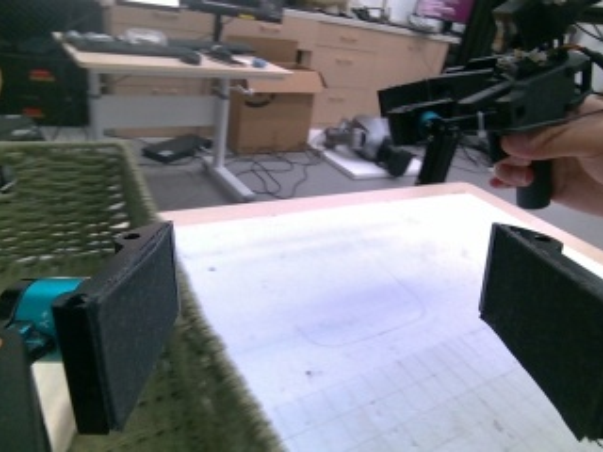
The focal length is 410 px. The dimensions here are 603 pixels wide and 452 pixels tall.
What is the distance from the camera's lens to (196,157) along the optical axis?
7.648 ft

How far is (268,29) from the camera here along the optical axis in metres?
2.498

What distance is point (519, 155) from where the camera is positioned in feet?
0.896

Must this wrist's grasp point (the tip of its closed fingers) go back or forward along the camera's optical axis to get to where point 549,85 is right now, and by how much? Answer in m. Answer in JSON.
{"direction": "forward", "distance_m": 0.128}

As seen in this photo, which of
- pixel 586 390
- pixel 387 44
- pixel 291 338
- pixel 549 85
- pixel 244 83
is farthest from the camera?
pixel 387 44

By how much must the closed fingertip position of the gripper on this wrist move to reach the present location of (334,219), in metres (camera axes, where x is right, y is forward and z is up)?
(0.038, 0.450, 0.017)

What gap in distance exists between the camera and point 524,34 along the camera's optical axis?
268 mm

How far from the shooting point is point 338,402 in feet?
0.999

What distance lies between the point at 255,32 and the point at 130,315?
2.676 metres

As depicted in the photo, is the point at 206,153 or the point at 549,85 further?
the point at 206,153

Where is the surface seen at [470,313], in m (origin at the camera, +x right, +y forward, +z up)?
(0.175, 0.428, -0.091)

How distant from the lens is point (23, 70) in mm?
2186

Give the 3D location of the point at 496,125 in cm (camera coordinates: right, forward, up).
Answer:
(11.3, 24.0, 5.9)

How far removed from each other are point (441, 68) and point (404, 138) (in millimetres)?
3395

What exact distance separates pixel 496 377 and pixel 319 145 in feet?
8.134

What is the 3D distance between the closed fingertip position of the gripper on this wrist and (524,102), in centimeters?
19.2

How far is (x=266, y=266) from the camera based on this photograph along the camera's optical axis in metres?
0.441

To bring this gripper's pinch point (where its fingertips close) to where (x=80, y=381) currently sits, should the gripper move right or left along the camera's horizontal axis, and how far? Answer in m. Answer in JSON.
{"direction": "left", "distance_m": 0.042}

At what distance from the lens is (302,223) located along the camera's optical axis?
1.778 feet

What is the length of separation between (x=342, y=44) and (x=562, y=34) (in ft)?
9.123

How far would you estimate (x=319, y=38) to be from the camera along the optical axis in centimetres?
270.0

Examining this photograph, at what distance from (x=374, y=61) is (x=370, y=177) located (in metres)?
1.076

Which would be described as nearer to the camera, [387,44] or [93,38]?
[93,38]

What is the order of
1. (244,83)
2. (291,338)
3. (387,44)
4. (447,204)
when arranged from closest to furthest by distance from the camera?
(291,338) < (447,204) < (244,83) < (387,44)

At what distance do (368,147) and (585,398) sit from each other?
2540 millimetres

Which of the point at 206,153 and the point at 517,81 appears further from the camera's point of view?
the point at 206,153

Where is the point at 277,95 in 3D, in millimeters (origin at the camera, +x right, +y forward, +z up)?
(-141, 2425, 778)
